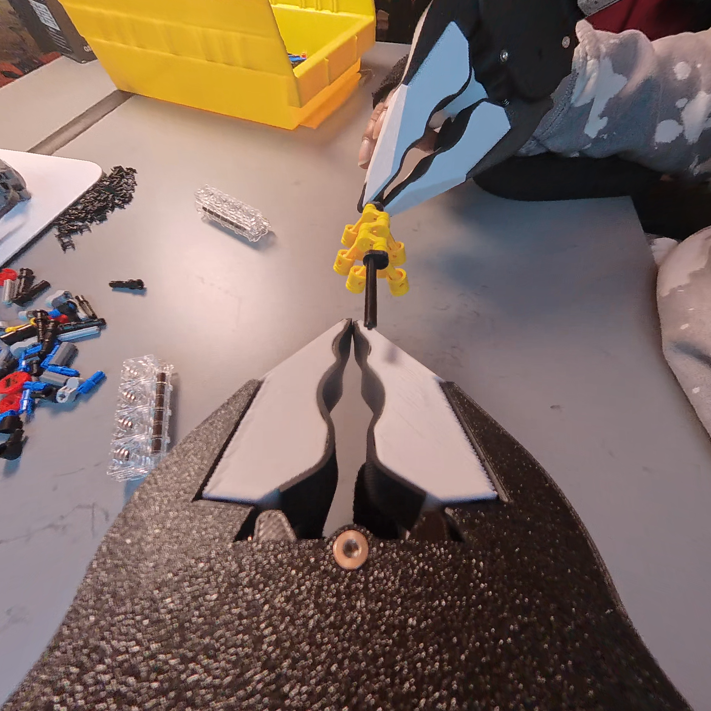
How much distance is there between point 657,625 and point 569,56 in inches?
11.78

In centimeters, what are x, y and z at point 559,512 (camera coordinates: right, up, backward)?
(4.2, -3.2, -6.1)

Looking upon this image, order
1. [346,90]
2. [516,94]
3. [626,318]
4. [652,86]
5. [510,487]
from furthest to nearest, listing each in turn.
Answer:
[346,90]
[652,86]
[626,318]
[516,94]
[510,487]

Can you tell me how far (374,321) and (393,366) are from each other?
0.034 meters

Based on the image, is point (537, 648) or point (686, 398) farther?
point (686, 398)

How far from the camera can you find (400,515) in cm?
7.3

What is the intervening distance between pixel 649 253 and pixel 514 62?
188 mm

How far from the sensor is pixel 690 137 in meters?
0.254

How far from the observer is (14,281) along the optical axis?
230mm

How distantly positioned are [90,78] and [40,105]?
86 mm

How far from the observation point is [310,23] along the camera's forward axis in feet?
1.341

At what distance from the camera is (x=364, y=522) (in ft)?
0.496

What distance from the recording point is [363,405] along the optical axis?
183mm

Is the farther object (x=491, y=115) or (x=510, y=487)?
(x=491, y=115)

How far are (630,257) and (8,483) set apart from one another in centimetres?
43.9

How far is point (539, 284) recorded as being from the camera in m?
0.232

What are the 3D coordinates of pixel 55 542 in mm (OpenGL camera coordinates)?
(-144, -90, -147)

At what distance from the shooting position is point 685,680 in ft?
0.399

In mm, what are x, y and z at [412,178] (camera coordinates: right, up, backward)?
(35, 107, -184)

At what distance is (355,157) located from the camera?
1.060 feet

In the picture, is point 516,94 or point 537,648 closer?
point 537,648

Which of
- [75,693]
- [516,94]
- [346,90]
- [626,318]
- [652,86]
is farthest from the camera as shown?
[346,90]

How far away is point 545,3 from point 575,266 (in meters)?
0.160
